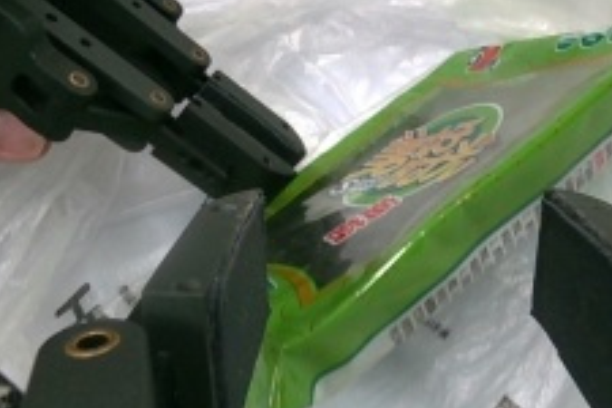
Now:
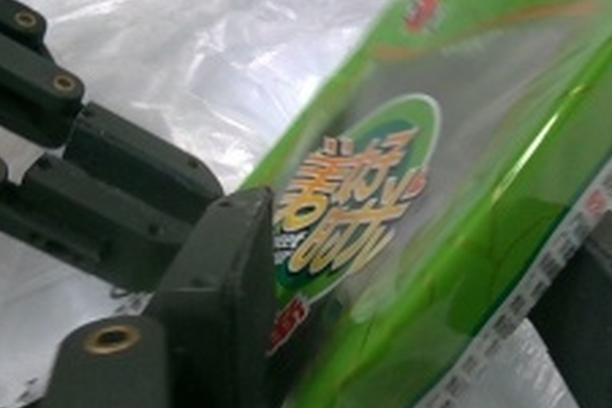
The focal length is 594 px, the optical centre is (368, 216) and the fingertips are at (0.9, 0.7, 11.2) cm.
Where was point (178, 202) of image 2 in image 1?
[276, 147]
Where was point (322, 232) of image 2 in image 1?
[403, 171]
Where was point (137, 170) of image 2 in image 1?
[249, 122]
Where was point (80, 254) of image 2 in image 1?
[213, 170]
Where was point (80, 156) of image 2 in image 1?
[210, 102]
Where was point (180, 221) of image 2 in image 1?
[282, 159]
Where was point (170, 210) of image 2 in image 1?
[276, 151]
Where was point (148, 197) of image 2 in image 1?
[262, 139]
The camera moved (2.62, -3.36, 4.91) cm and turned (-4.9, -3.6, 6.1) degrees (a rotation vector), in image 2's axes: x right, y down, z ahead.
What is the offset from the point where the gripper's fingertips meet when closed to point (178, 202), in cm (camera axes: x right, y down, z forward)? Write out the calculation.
Match in image 1: (276, 147)
Lens distortion: small
Without the rotation = (276, 147) rotated by (4.9, 3.6, -6.1) degrees = (303, 104)
Parallax in x = 303 - 178 = 125 px
Pixels from centre = 303 - 368 = -65 px
Depth = (focal length * move right - pixels from centre * move ahead) / parallax = (594 * 2.62 - (-65) * 4.91) / 125 = (1556.28 - (-319.15)) / 125 = 1875.43 / 125 = 15.0 cm
Right of the camera = (x - centre x) * depth / focal length = (178 - 368) * 15.0 / 594 = -4.8 cm
Down from the camera = (y - centre y) * depth / focal length = (202 - 216) * 15.0 / 594 = -0.4 cm
Offset = (right, down, depth) - fingertips = (-4.8, -0.4, 15.0) - (0.9, 0.7, 11.2) = (-5.7, -1.1, 3.8) cm
If I closed now, would that point be between the fingertips? no
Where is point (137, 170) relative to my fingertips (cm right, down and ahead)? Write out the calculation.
Match in image 1: (249, 122)
Lens distortion: small
Without the rotation = (249, 122) rotated by (4.9, 3.6, -6.1) degrees = (274, 82)
Parallax in x = 274 - 137 = 137 px
Pixels from centre = 274 - 368 = -94 px
Depth = (focal length * move right - pixels from centre * move ahead) / parallax = (594 * 2.62 - (-94) * 4.91) / 137 = (1556.28 - (-461.54)) / 137 = 2017.82 / 137 = 14.7 cm
Right of the camera = (x - centre x) * depth / focal length = (137 - 368) * 14.7 / 594 = -5.7 cm
Down from the camera = (y - centre y) * depth / focal length = (170 - 216) * 14.7 / 594 = -1.1 cm
Offset = (right, down, depth) - fingertips = (-5.7, -1.1, 14.7) - (0.9, 0.7, 11.2) = (-6.6, -1.8, 3.5) cm
If I closed now, would that point be between the fingertips? no
